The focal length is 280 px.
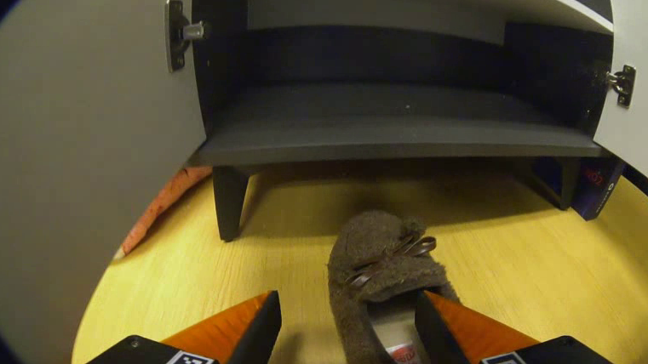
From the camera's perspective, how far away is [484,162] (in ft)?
1.31

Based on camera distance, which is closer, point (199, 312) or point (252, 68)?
point (199, 312)

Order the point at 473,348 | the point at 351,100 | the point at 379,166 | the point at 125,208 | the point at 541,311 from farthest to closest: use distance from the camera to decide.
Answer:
the point at 379,166
the point at 351,100
the point at 541,311
the point at 125,208
the point at 473,348

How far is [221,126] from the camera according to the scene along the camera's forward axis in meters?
0.25

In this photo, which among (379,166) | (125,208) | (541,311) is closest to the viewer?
(125,208)

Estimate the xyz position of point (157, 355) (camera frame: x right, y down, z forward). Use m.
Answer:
(-0.062, 0.069, 0.064)

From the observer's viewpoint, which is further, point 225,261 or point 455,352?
point 225,261

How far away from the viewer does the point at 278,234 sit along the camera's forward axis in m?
0.28

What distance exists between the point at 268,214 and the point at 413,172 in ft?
0.71

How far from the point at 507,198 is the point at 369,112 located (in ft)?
0.78

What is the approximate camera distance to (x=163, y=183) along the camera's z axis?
14.8cm

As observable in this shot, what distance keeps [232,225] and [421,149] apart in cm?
20.1

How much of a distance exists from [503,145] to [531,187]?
211 millimetres

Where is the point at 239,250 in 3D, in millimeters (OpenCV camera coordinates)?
(-88, 79, 262)

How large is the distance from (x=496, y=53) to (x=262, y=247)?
1.794 ft

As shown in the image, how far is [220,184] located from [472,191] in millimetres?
314

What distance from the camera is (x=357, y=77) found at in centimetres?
43.5

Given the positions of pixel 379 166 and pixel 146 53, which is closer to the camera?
pixel 146 53

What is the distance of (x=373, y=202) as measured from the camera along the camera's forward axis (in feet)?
1.06

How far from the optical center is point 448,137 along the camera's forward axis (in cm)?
21.7

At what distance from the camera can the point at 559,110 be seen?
28.3 cm

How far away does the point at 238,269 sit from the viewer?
241mm

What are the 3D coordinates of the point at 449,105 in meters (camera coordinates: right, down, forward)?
(0.156, -0.113, 0.307)
